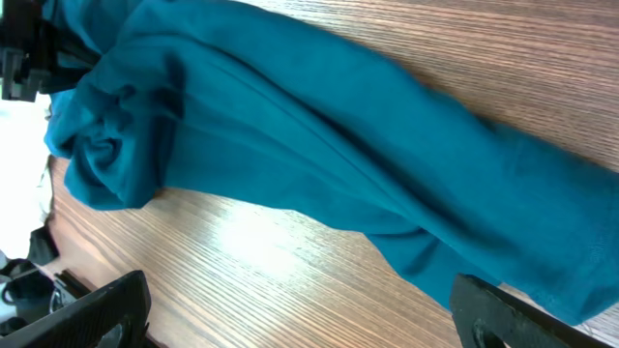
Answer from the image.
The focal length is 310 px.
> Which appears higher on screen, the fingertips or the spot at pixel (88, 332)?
the fingertips
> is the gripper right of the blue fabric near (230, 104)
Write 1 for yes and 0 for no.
1
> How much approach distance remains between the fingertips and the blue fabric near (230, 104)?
22.4 cm
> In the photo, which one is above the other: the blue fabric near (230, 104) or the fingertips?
the blue fabric near (230, 104)
